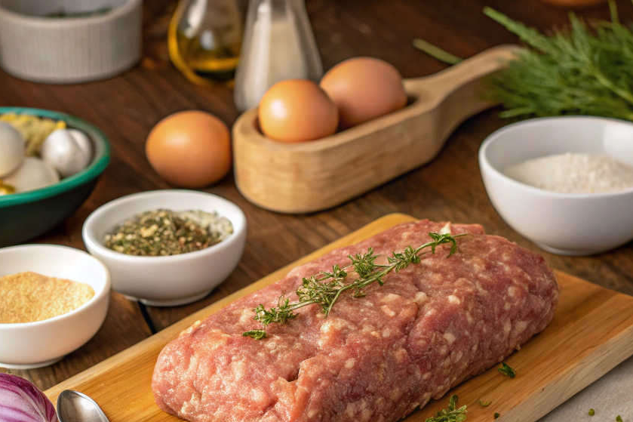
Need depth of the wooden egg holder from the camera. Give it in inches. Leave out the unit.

35.2

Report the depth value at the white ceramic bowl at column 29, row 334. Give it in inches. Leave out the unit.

27.6

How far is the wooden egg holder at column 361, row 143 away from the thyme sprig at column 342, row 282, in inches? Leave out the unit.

8.7

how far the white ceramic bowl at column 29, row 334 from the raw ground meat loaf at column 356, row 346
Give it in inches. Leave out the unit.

6.7

